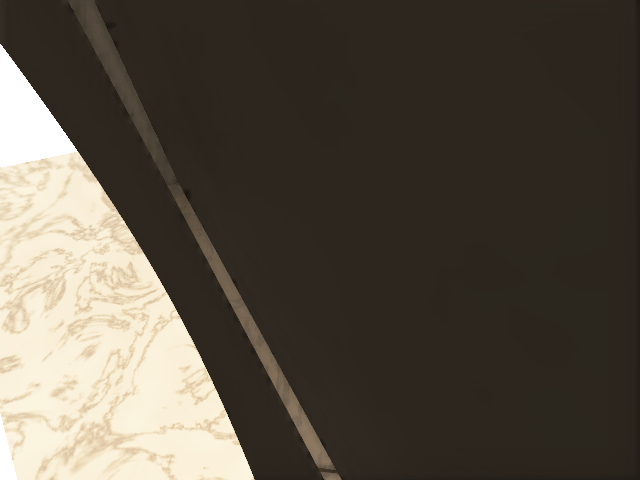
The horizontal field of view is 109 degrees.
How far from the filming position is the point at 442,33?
0.046m

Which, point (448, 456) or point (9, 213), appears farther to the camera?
point (9, 213)

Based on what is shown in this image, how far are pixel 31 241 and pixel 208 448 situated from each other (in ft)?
4.078

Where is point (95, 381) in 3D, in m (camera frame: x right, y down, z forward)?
(-0.918, 0.579, 0.932)

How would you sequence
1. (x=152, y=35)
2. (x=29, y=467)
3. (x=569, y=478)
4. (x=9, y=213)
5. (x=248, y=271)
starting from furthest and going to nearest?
1. (x=9, y=213)
2. (x=29, y=467)
3. (x=248, y=271)
4. (x=152, y=35)
5. (x=569, y=478)

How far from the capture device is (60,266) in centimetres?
105.9

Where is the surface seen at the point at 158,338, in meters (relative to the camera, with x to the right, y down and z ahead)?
(-0.739, 0.451, 1.043)

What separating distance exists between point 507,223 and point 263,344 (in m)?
1.254

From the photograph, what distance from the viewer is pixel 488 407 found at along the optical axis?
8.0 centimetres

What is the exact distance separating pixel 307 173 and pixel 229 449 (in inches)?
50.82

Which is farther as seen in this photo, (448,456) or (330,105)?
(448,456)

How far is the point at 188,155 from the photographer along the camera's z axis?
0.444 m

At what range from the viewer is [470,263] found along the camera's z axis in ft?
0.204

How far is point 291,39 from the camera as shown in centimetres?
8.0

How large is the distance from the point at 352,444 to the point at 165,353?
1.025 meters

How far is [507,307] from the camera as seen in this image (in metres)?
0.059

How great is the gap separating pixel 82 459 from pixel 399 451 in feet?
4.300

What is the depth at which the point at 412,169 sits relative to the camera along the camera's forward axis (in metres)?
0.064

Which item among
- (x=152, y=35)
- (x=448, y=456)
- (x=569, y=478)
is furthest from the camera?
(x=152, y=35)

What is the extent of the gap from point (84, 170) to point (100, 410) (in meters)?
1.206

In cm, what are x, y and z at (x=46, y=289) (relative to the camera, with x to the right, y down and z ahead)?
(-121.5, 22.0, 101.2)

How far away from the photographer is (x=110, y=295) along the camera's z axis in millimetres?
1063

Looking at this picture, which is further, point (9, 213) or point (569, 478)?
point (9, 213)
